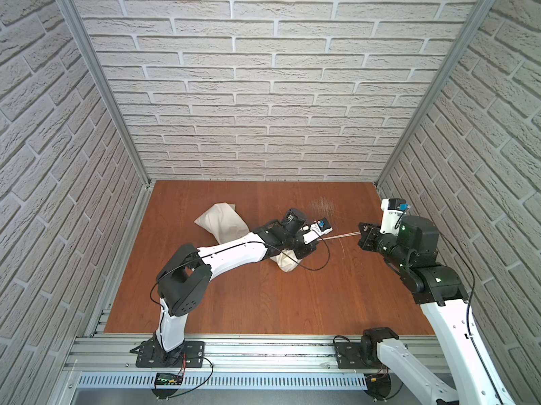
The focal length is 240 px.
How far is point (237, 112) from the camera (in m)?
0.981
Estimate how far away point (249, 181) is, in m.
1.243
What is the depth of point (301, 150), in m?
1.124
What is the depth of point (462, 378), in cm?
40.6
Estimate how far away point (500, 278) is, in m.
0.659
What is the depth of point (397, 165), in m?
1.136
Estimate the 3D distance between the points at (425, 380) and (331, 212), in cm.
69.2
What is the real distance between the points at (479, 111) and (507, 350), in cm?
66.1
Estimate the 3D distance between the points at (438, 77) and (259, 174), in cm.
78.1
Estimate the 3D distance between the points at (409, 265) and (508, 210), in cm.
38.8
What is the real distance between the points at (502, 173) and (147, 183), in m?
1.338
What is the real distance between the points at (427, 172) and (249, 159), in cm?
72.9
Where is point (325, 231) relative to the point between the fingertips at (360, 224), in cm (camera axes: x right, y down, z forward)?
-9.9, 2.1, 1.4
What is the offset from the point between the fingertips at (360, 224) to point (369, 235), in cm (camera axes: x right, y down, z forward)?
-2.7, 2.0, -10.5
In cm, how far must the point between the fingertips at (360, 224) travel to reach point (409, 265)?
22.2
